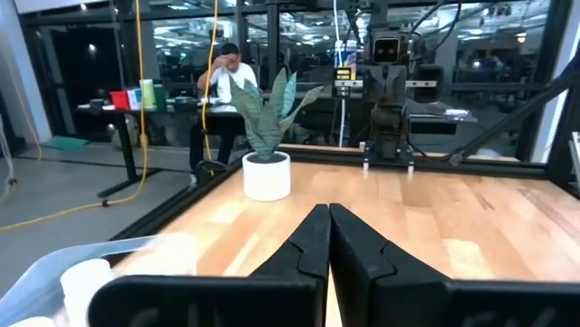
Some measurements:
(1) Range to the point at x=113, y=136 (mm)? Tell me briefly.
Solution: Relative to the camera, the point at x=113, y=136 sits at a depth of 3790mm.
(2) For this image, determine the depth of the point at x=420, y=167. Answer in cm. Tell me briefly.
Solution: The point at x=420, y=167 has a depth from the camera of 71.3cm.
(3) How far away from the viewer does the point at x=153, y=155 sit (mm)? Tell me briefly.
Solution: From where the picture was taken, the point at x=153, y=155 is about 3585mm away.
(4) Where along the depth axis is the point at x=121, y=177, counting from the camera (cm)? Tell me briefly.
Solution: The point at x=121, y=177 sits 288.9cm from the camera.
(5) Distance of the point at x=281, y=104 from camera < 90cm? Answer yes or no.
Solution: Yes
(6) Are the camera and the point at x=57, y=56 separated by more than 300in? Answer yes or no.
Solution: No
